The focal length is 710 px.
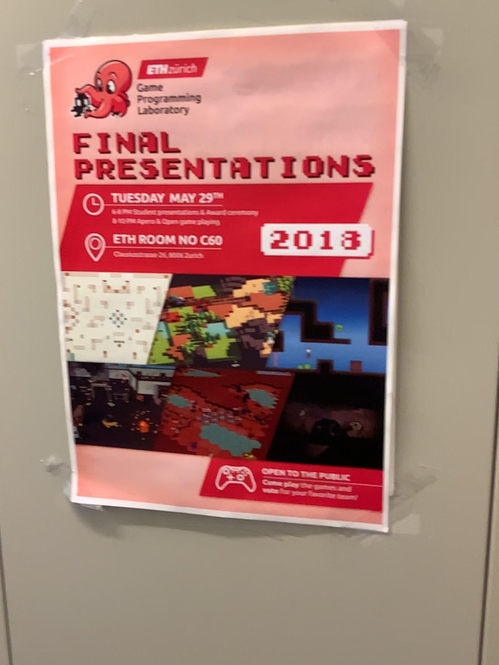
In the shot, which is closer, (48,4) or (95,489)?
(48,4)

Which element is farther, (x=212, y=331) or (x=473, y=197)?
(x=212, y=331)

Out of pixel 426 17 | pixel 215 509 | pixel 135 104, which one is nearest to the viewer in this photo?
pixel 426 17

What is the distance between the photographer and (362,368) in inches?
23.7

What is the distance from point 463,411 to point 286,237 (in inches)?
8.1

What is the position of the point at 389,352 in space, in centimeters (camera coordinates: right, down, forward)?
(12, 2, 59)

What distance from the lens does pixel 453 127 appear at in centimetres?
54

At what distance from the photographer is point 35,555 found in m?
0.72

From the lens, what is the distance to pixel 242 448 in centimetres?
64

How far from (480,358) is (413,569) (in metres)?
0.20

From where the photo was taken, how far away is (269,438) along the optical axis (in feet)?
2.07

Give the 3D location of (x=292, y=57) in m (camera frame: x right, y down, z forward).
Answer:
(0.03, -0.22, 0.55)

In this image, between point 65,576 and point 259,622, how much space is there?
0.20 meters

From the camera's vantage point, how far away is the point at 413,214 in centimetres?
57

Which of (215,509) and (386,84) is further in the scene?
(215,509)

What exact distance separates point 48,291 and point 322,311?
0.25 meters

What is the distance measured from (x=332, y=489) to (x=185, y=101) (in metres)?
0.36

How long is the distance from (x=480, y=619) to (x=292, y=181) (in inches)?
16.3

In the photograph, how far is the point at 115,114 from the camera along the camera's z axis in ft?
1.94

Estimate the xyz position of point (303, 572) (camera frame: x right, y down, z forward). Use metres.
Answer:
(0.05, 0.22, 0.66)

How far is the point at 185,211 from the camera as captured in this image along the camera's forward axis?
1.96 ft

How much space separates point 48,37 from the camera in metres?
0.59

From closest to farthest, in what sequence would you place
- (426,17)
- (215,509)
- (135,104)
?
(426,17), (135,104), (215,509)
